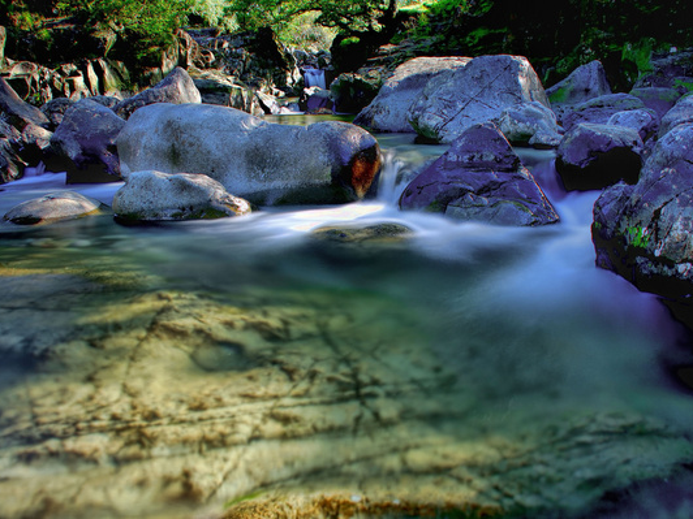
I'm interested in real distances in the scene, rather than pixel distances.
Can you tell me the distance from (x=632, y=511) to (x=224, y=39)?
33148mm

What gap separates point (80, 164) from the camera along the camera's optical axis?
8272 millimetres

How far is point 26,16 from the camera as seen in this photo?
66.4ft

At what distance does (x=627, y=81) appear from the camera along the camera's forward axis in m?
11.2

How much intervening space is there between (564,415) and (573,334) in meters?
0.91

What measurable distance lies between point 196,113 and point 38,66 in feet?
52.0

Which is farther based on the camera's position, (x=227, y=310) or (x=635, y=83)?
(x=635, y=83)

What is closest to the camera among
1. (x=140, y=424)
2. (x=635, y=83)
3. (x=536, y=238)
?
(x=140, y=424)

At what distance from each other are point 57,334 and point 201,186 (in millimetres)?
3538

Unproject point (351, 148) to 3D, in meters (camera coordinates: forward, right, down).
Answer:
(6.20, 0.06, -1.46)

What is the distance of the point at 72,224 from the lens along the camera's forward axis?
5.53m

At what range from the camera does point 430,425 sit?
1.91 metres

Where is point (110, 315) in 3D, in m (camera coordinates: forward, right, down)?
(2.79, -1.38, 0.33)

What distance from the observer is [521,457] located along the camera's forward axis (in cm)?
174

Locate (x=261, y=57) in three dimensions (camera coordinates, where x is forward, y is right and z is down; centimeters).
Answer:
(2834, -511, -1213)

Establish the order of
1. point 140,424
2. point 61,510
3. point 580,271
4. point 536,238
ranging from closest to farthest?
point 61,510
point 140,424
point 580,271
point 536,238

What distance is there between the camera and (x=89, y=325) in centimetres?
264

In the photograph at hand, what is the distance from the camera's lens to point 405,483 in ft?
5.32

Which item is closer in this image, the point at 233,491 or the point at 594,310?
the point at 233,491

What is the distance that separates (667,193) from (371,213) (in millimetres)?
3469

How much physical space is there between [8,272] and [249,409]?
2778 mm

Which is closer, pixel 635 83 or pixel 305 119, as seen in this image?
pixel 635 83

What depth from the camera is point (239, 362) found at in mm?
2342
